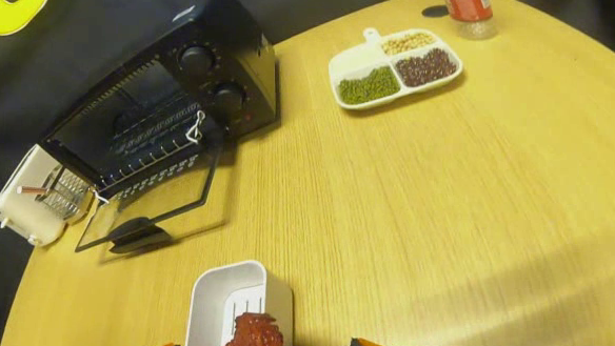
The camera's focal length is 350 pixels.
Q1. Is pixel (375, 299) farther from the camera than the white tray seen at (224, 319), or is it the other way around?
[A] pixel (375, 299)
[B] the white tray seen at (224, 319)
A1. [B]

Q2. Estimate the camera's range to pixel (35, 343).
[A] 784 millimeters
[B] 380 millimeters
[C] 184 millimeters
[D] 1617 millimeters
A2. [B]

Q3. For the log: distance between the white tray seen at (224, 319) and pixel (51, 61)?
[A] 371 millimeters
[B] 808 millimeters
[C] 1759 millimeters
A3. [B]

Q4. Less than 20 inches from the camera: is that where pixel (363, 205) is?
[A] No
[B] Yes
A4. [B]

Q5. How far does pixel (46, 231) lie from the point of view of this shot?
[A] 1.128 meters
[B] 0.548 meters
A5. [B]

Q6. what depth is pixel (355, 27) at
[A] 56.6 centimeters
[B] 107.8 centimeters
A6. [A]

